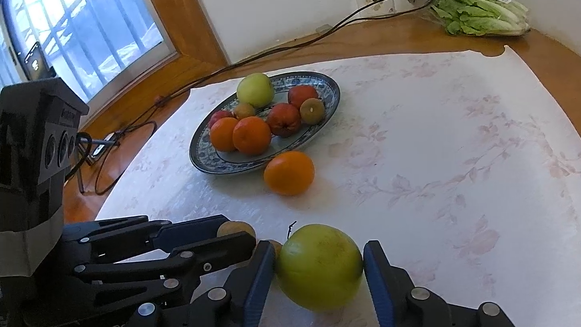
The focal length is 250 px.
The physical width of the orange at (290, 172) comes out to 36 millimeters.
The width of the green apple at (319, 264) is 40 millimeters.
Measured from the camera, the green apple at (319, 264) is 102 millimeters away.
